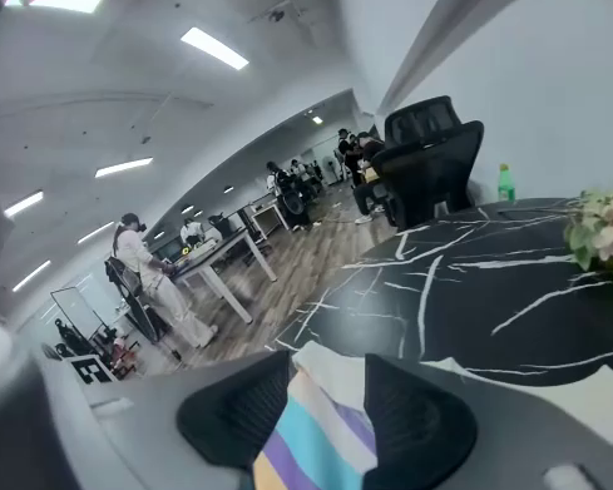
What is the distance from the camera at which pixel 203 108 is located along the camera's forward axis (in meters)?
3.247

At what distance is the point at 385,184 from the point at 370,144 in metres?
1.606

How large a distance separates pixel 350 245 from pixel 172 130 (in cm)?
436.1

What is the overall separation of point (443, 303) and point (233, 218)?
463.7 centimetres

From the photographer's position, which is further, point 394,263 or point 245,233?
point 245,233

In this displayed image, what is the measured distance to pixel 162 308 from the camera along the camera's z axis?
5.142 ft

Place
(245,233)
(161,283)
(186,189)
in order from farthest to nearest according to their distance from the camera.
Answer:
(186,189) > (245,233) > (161,283)

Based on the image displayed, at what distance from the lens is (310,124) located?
161.95 inches

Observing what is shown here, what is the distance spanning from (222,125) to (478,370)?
182.15 inches

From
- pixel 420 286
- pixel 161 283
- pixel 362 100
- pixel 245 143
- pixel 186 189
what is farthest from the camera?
pixel 186 189

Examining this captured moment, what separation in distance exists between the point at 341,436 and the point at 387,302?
0.582 ft

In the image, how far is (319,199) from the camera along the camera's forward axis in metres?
5.032

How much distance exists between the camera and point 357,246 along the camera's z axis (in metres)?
2.100

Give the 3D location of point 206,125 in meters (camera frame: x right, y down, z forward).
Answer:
(-2.115, -2.477, 3.453)

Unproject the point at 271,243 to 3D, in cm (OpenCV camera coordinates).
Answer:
(-77.3, -3.2, 415.8)

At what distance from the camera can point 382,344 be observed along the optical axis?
0.628 ft

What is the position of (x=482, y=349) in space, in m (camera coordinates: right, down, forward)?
(0.166, 0.098, 0.120)

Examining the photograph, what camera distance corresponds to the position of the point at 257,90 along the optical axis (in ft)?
10.071

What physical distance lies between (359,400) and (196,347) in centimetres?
233.5

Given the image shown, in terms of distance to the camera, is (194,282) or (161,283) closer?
(161,283)

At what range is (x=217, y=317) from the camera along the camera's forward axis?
222.8 cm

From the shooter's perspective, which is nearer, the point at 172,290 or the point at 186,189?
the point at 172,290

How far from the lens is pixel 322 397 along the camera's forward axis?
0.523ft
